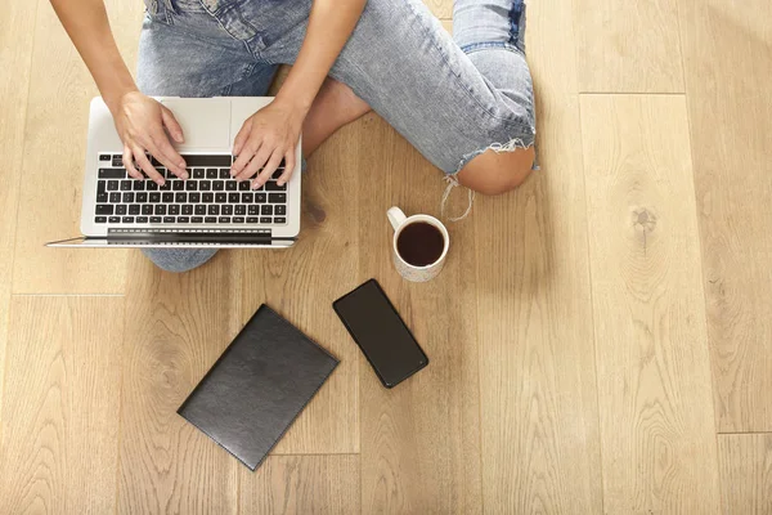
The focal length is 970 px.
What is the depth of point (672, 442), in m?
1.526
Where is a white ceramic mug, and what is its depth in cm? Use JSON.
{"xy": [399, 259], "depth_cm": 146.3}
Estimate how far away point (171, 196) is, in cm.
136.3
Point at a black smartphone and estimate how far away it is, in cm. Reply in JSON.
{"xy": [381, 334], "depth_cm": 152.1}
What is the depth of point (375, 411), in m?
1.515
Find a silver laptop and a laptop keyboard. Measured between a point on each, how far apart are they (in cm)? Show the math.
Silver laptop: at (189, 197), depth ≈ 136.3 cm
Laptop keyboard: at (187, 195), depth ≈ 136.4 cm
Gap in the image plane ≈ 0.5 cm
Depth gap = 136.4 − 136.3 = 0.1 cm
Distance = √(gap in the image plane² + depth gap²) = √(0.5² + 0.1²) = 0.5 cm
